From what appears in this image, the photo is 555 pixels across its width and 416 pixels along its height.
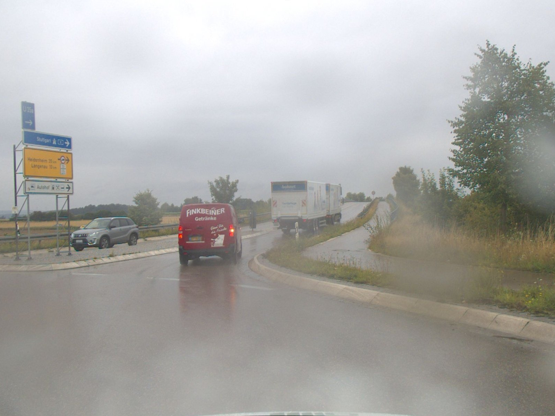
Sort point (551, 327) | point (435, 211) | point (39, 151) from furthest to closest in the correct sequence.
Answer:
point (435, 211) → point (39, 151) → point (551, 327)

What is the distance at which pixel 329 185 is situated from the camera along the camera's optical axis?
4630 cm

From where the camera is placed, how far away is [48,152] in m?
20.3

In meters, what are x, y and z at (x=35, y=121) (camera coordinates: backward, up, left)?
(-19.72, 2.88, 8.49)

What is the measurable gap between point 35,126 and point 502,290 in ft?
55.7

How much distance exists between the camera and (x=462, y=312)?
25.6 feet

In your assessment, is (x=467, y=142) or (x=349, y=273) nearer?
(x=349, y=273)

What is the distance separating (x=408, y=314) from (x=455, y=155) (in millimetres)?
12990

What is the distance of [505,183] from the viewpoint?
53.6 feet

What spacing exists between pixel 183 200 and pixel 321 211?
25.8 meters

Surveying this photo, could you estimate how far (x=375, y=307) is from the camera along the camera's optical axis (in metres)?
9.00

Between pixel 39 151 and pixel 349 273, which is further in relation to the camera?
pixel 39 151

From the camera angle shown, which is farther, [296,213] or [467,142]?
[296,213]

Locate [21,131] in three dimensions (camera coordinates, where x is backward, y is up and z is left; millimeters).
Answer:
(-19358, 2500, 8802)

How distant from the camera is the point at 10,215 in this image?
64.0 ft

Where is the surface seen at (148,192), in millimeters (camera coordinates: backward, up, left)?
(-49595, 1314, 11337)

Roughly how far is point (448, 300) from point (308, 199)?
97.1ft

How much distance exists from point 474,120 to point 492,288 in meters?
10.6

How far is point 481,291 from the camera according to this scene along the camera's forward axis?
825cm

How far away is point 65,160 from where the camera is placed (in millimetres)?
20987

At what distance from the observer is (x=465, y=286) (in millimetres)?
8834

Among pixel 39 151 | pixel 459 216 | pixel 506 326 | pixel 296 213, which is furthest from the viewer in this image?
pixel 296 213

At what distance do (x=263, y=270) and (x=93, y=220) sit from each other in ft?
30.8
